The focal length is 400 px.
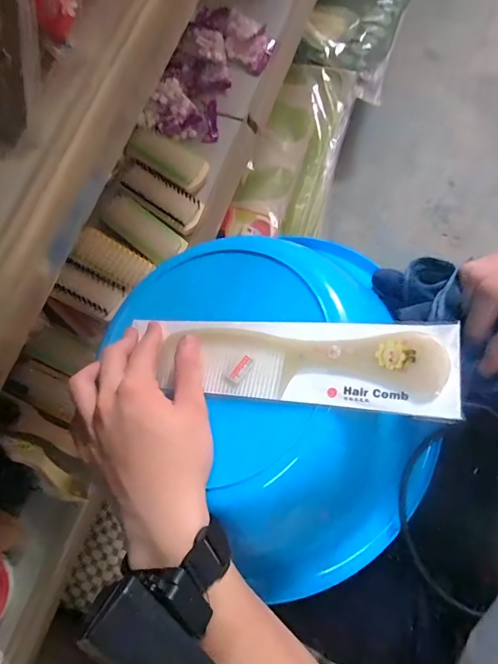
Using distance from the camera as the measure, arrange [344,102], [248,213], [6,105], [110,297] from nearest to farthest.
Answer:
[6,105] < [110,297] < [248,213] < [344,102]

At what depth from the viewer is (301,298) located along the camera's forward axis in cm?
30.7

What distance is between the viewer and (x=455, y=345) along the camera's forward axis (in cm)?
25.3

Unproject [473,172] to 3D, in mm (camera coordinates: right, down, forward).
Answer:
(652, -464, 1171)

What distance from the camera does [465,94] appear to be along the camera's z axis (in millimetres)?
1211

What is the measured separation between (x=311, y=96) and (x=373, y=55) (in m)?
0.243

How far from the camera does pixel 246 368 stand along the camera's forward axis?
0.296 meters

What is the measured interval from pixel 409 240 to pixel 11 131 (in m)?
1.100

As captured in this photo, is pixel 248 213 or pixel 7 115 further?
pixel 248 213

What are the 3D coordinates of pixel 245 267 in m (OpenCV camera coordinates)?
(-0.003, -0.054, 0.336)

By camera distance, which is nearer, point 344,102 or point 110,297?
point 110,297

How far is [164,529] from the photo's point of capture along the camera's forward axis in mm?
233

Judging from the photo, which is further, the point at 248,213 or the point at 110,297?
the point at 248,213

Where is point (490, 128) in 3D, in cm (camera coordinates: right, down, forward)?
(71.3, -60.0, 118.7)

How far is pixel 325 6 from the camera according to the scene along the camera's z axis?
109.6 cm

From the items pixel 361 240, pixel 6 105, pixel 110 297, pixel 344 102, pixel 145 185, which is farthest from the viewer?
pixel 361 240

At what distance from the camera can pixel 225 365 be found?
0.304 meters

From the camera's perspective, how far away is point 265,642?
0.240 m

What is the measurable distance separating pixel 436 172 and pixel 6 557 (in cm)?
130.6

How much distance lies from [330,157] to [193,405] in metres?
0.863

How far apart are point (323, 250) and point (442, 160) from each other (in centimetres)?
97.9

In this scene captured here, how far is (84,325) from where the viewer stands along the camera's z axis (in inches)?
20.15

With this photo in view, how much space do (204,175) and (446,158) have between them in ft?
3.025
